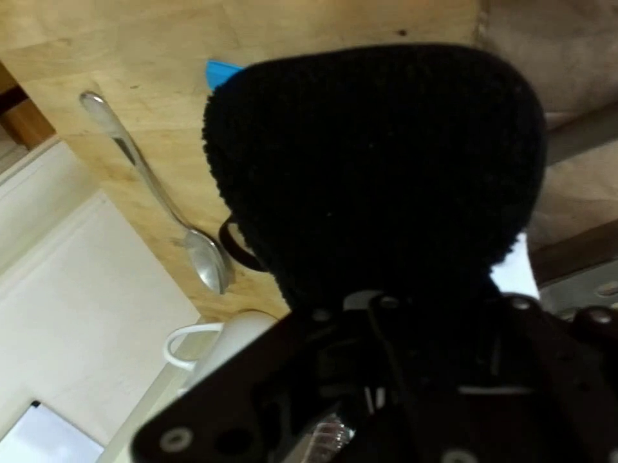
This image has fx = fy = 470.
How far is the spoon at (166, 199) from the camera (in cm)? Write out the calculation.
Actual span ~ 19.1 cm
Edge pixels: (93, 92), (226, 287)
Span in pixels = sqrt((226 - 93)**2 + (287 - 92)**2) = 236 px
Depth = focal length * actual span / span in pixels = 470 * 19.1 / 236 = 38.0 cm
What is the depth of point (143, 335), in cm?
179.1
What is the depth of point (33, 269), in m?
1.540
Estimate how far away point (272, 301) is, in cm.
45.3
